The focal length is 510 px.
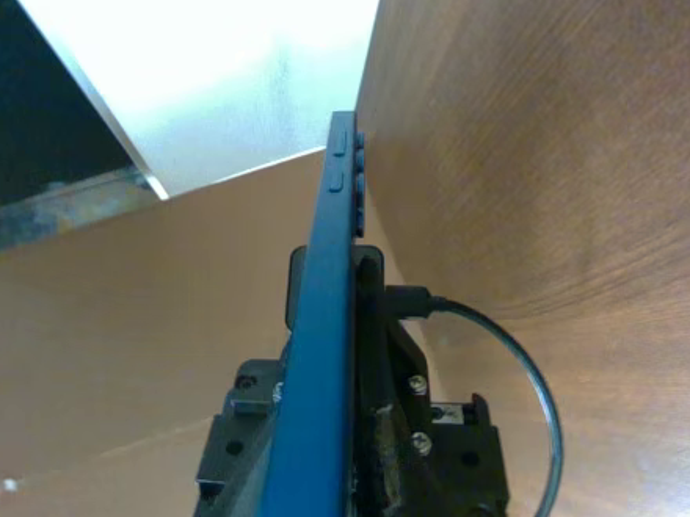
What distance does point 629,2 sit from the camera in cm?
28.3

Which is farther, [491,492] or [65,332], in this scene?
[65,332]

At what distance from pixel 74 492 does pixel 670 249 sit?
925 mm

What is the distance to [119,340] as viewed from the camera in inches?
34.88

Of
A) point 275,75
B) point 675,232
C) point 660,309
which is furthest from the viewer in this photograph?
point 275,75

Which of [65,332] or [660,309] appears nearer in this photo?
[660,309]

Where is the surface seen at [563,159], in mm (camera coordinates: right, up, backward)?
(161, 74, -381)

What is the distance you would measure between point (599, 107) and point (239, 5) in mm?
406

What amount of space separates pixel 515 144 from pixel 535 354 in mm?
217

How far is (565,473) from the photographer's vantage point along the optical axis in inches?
21.27

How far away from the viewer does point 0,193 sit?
39.13 inches

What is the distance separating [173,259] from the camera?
91.7 centimetres

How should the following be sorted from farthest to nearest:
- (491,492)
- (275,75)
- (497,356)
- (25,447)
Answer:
(25,447) > (275,75) > (497,356) > (491,492)

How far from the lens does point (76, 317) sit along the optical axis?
896 mm

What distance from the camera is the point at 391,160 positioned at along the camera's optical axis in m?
0.772

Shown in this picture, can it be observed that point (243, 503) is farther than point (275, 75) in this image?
No

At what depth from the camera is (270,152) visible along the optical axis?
0.923 m

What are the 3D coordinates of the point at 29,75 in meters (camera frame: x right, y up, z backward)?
(-0.684, 0.395, -1.054)

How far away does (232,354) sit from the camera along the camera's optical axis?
0.880 m

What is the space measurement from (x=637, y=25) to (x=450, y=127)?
26.5cm

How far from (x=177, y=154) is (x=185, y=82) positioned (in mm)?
189

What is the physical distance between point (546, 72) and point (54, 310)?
0.887 meters

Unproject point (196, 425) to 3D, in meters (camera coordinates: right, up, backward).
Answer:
(-0.252, -0.283, -0.854)
